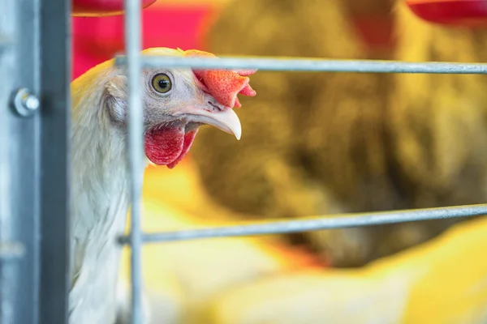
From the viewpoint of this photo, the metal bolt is 17 in away.
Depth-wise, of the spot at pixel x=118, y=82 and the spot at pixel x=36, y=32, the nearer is the spot at pixel x=36, y=32.
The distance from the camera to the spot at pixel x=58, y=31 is 17 in.
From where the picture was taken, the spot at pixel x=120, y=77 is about 22 in away.
